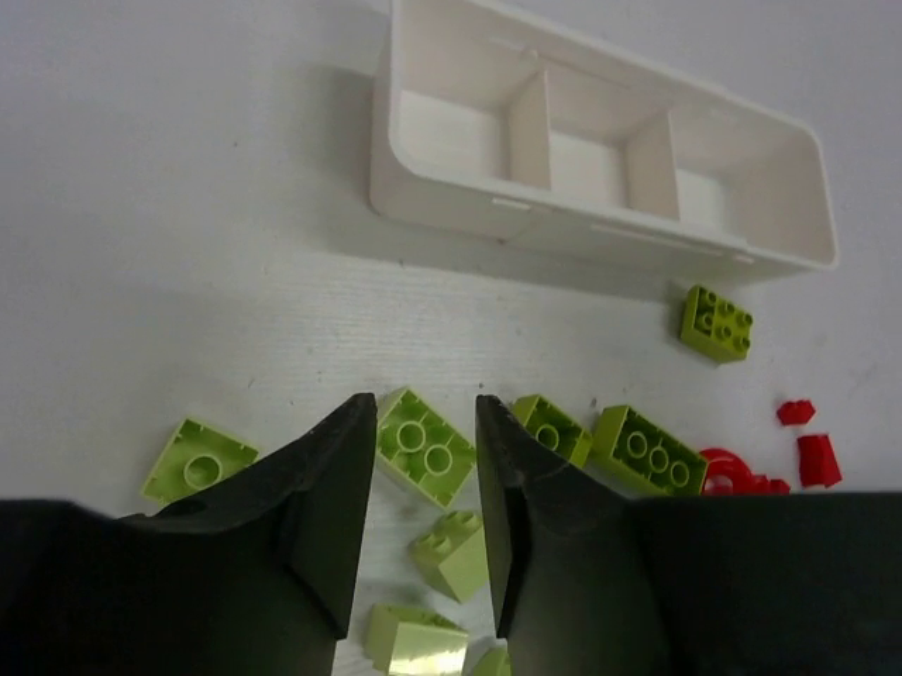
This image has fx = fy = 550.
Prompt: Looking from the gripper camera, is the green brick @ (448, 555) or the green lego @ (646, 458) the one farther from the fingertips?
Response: The green lego.

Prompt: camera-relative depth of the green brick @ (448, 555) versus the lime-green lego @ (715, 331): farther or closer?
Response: Closer.

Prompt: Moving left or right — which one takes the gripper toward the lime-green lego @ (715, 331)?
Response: Right.

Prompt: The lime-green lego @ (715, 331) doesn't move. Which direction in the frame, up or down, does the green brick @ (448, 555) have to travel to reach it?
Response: Up.

